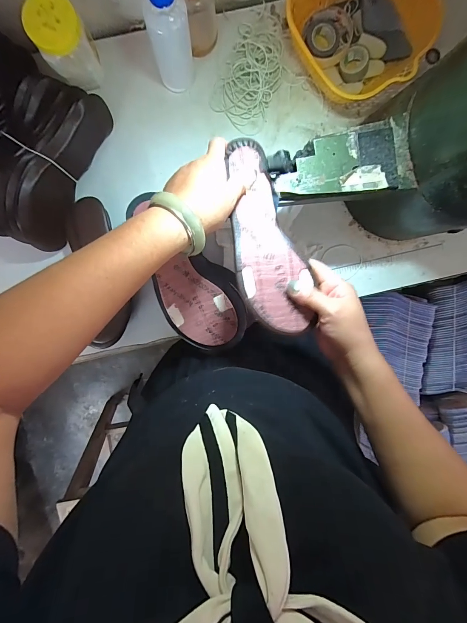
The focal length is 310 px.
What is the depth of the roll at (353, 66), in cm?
51.4
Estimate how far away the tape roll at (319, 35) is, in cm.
51.0
